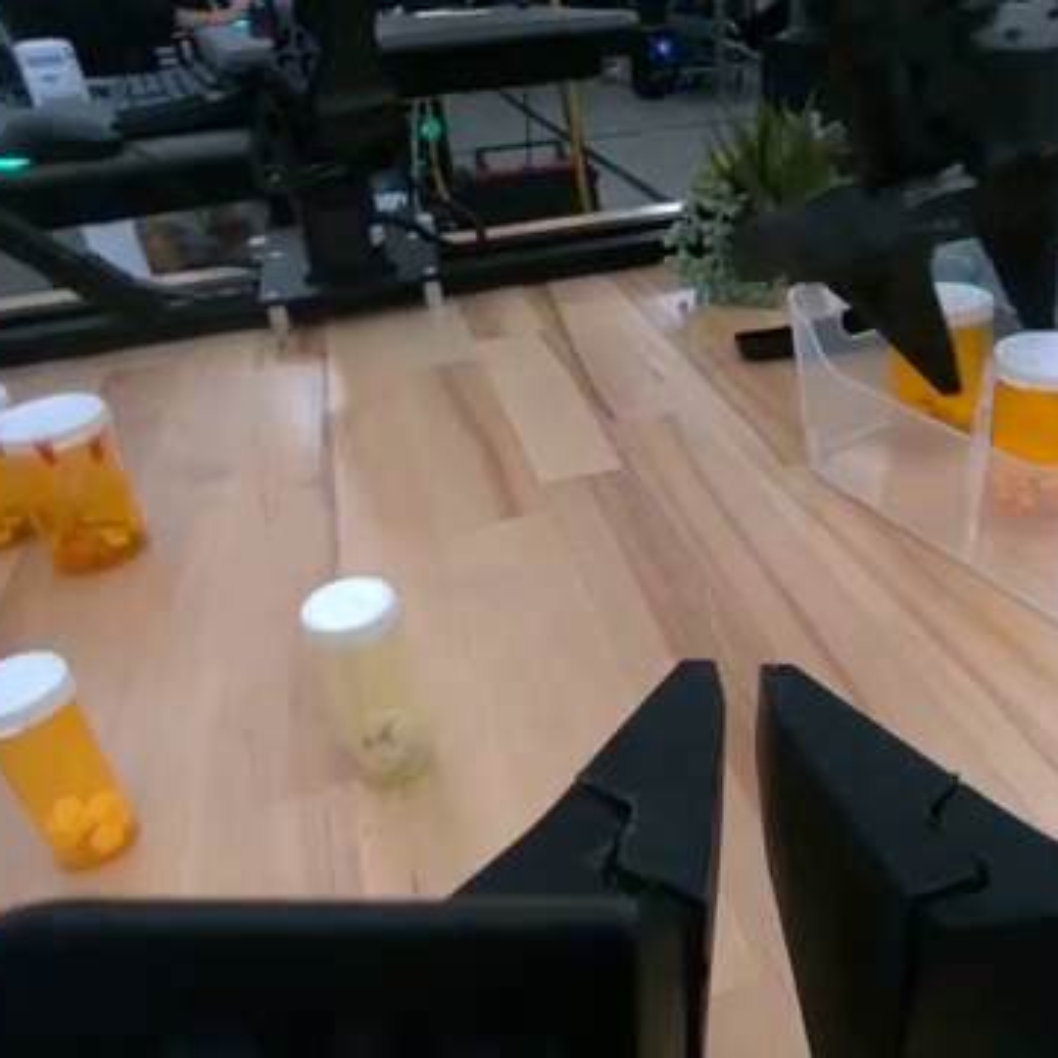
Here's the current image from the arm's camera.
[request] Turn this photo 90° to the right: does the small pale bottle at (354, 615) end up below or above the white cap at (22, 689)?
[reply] Below
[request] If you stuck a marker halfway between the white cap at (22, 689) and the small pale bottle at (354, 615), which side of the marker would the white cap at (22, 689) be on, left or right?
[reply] Left
